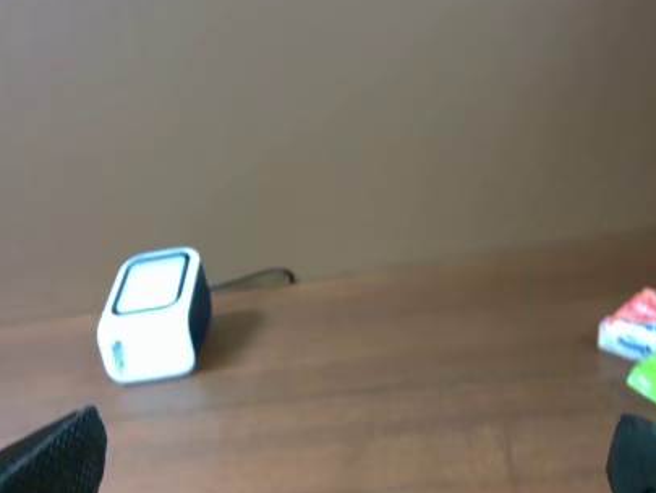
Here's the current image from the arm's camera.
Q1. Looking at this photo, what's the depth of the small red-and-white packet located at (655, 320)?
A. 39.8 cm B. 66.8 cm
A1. A

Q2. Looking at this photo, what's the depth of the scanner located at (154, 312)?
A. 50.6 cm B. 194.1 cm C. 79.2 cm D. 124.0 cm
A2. A

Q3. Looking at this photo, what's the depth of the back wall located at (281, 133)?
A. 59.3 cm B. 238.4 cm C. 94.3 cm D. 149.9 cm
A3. A

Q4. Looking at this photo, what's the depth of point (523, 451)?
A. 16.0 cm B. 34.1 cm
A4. B

